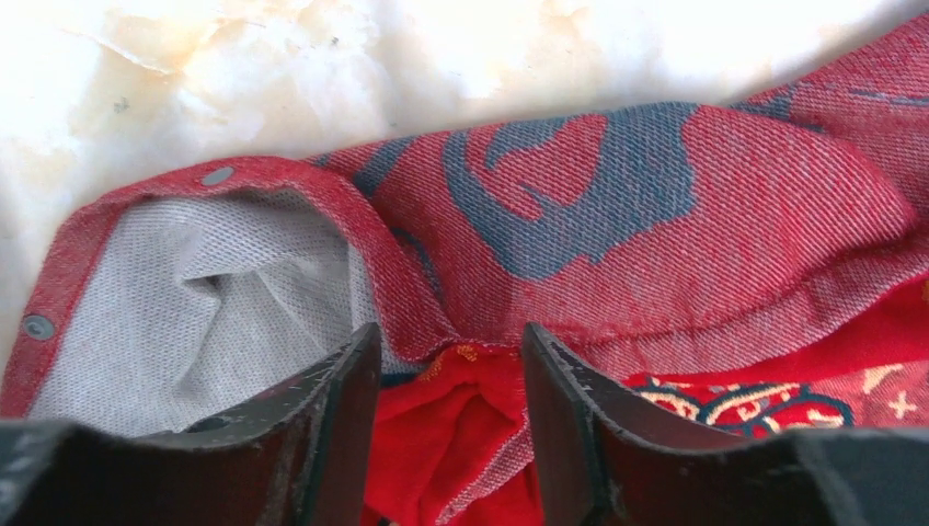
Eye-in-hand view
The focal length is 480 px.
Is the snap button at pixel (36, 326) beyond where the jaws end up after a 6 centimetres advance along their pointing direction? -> No.
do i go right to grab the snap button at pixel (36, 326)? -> No.
